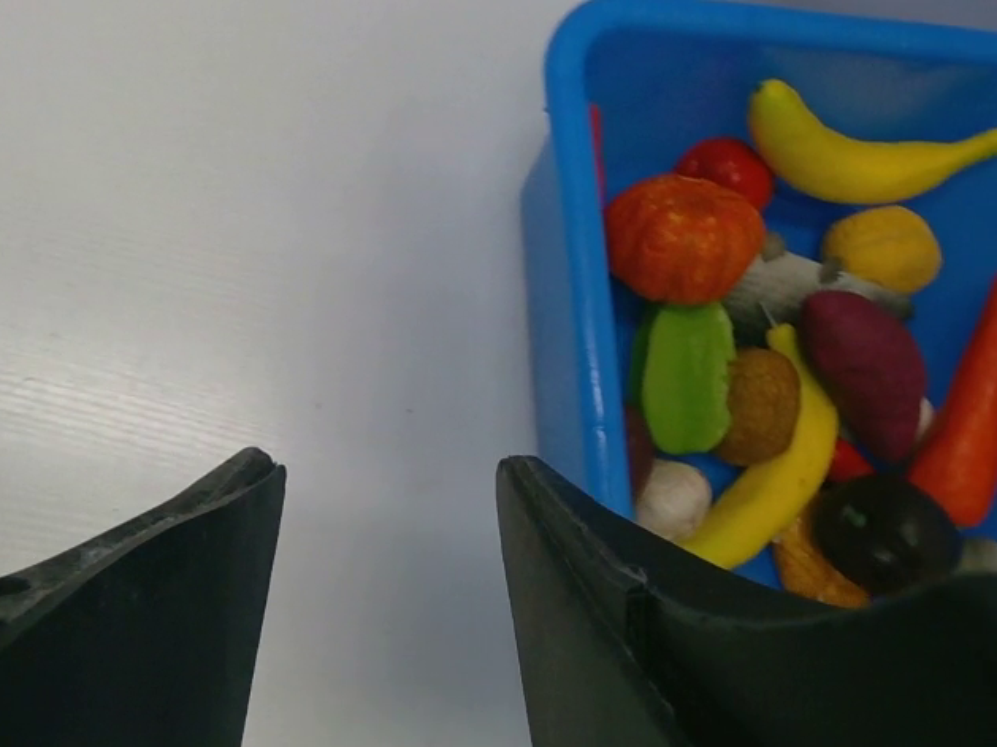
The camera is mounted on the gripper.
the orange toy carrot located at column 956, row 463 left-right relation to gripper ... right
